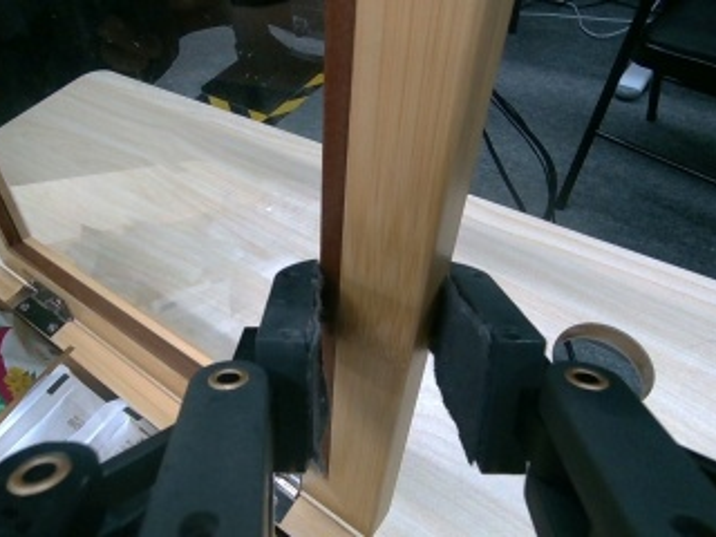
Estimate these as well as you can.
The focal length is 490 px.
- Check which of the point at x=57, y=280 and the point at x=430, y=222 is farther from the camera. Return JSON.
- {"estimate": "point at x=57, y=280"}
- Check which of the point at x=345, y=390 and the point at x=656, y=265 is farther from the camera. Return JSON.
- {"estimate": "point at x=656, y=265"}
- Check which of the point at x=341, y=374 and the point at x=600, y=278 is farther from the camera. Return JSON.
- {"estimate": "point at x=600, y=278"}
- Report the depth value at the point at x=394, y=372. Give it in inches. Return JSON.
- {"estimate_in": 3.6}
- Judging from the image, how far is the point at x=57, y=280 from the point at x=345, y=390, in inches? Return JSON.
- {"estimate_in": 6.9}
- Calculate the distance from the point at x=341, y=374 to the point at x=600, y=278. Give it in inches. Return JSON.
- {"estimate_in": 9.8}
